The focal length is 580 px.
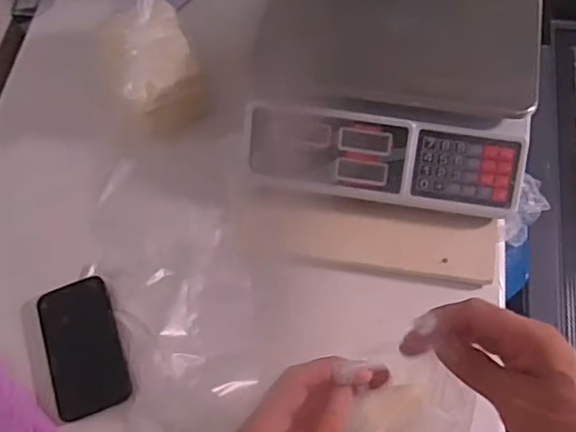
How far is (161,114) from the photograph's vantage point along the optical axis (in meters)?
0.790

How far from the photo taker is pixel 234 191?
748 mm

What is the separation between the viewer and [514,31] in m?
0.671

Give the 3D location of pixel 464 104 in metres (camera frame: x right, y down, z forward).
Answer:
(0.204, -0.130, 0.652)

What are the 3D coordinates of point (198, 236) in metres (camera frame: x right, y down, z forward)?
(-0.106, 0.025, 0.723)

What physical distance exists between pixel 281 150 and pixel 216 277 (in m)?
0.165

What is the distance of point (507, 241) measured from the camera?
69.7 cm

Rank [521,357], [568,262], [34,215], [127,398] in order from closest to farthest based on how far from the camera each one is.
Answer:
[521,357] < [127,398] < [568,262] < [34,215]

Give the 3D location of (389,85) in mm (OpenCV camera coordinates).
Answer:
(121, -154, 677)

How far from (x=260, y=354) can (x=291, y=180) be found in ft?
0.672

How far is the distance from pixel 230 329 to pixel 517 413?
38.8 cm

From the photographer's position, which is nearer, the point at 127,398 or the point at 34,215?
the point at 127,398

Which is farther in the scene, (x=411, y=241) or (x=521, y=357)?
(x=411, y=241)

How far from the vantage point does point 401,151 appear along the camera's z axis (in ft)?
2.161

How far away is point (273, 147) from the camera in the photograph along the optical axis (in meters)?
0.688

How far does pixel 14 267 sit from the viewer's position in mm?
736

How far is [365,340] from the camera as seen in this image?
67.6 centimetres

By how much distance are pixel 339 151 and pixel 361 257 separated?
12.9cm

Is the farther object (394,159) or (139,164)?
(139,164)

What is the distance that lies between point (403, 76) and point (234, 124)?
237 millimetres

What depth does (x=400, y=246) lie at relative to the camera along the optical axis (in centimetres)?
68.4

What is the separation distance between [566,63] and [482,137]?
1.121ft

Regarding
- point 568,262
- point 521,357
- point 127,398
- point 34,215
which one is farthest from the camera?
point 34,215
